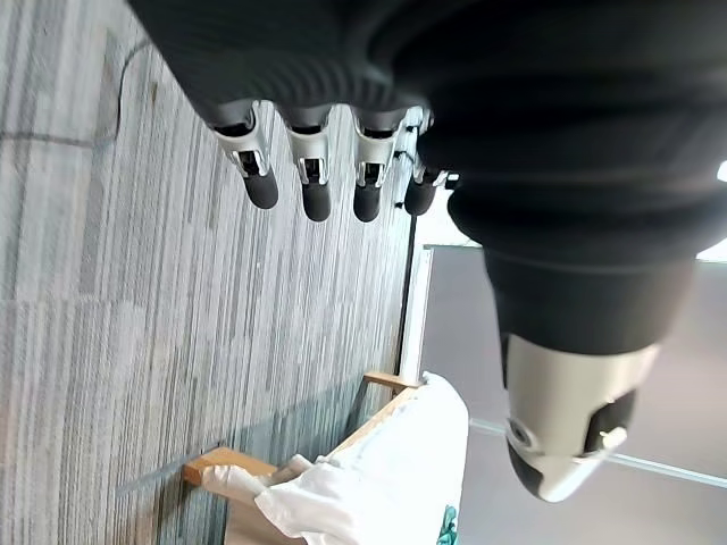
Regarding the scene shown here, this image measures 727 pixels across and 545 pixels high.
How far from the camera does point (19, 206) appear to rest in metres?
0.543

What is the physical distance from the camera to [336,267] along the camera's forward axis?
1400mm

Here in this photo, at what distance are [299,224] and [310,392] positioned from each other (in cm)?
63.9

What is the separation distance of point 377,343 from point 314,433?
0.594 metres

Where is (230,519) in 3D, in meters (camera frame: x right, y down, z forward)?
(-0.309, 0.495, 0.778)

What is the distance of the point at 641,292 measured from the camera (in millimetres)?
66

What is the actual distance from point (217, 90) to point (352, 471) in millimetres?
910

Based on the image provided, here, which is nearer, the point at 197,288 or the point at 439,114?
the point at 439,114

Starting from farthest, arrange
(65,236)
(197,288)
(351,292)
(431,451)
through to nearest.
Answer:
(351,292) > (431,451) > (197,288) > (65,236)

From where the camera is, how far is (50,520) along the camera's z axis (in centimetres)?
63.4

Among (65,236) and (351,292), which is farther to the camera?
(351,292)

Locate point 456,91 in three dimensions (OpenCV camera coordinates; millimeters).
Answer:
(14, -34, 60)

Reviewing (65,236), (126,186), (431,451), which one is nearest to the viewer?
(65,236)

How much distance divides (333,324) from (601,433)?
1.366 meters

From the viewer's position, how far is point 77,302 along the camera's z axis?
0.634m

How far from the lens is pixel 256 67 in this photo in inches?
2.94

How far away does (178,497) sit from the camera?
0.880 meters

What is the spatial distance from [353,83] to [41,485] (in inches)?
34.65

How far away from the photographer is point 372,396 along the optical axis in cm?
188.8

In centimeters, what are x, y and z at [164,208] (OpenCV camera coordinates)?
(-43.6, -18.1, 74.8)

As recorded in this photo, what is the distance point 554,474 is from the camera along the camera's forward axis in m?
0.102

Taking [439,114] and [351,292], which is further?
[351,292]

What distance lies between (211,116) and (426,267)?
237.3 cm
